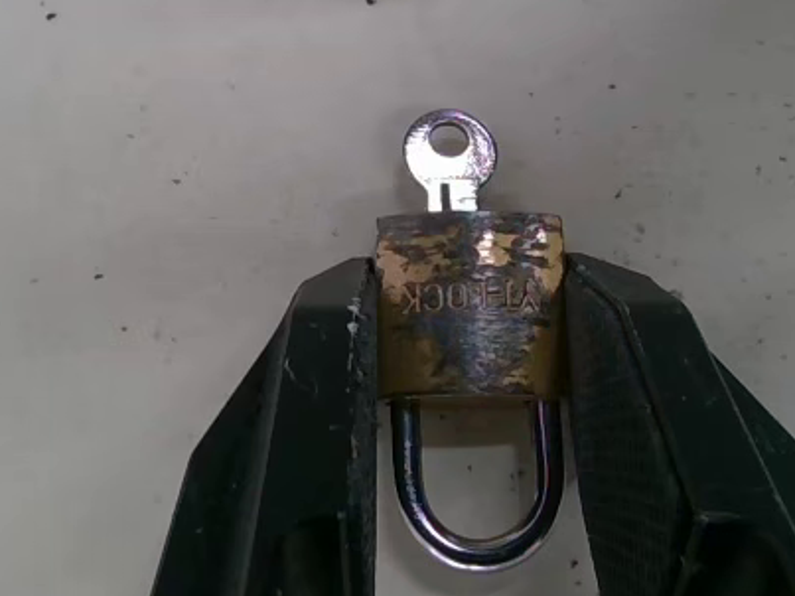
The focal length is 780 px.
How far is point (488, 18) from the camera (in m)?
0.120
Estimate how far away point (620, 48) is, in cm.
11.7
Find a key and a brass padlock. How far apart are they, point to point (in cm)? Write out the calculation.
Key: pixel (448, 156), depth ≈ 10.9 cm
Brass padlock: pixel (472, 308), depth ≈ 9.1 cm
Offset in the image plane ≈ 1.9 cm
Depth offset = 10.9 − 9.1 = 1.8 cm
Distance = √(offset in the image plane² + depth offset²) = √(1.9² + 1.8²) = 2.6 cm
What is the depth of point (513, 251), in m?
0.092
